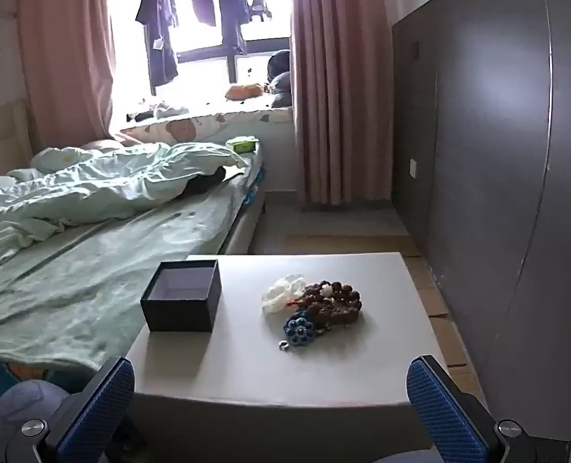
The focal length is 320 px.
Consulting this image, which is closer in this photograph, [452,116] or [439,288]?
[452,116]

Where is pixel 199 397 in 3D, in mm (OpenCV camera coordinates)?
(-99, 191, 331)

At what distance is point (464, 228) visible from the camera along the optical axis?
98.3 centimetres

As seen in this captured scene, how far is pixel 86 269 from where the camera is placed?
0.631 m

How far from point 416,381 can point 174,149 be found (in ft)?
4.713

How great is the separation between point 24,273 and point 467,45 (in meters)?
1.455

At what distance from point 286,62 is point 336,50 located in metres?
0.463

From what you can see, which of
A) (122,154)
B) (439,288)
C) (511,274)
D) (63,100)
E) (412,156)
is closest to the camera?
(511,274)

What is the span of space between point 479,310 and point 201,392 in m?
0.864

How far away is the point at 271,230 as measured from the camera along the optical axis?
1.808 meters

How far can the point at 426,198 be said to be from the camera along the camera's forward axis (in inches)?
54.49

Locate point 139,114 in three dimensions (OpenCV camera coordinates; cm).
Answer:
(-116.7, -98.4, 234.4)

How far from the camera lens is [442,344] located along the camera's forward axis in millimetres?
931

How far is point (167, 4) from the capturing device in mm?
1999

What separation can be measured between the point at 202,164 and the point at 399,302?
0.848 m

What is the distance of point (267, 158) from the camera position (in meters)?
2.038

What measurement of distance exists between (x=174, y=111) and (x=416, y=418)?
7.908 feet

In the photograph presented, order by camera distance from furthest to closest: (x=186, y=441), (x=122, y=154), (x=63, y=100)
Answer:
(x=63, y=100), (x=122, y=154), (x=186, y=441)

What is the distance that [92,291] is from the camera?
548mm

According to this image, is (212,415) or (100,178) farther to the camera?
(100,178)

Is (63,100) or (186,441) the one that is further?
(63,100)

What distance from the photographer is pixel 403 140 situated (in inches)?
66.01

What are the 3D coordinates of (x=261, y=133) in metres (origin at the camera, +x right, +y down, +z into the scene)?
(-0.146, -0.617, 1.973)
